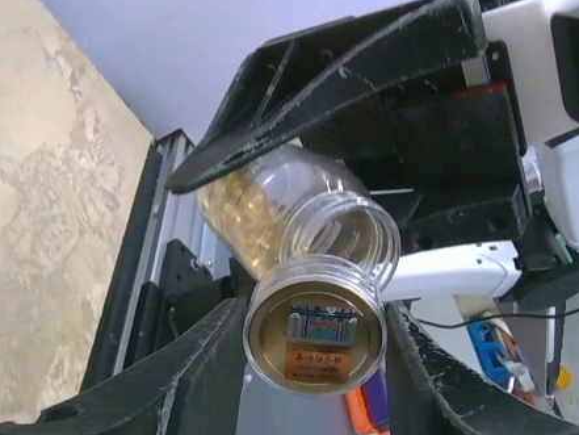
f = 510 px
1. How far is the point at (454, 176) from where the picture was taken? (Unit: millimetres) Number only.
215
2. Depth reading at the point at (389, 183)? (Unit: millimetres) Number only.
242
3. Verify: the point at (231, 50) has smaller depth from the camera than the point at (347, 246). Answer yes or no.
no
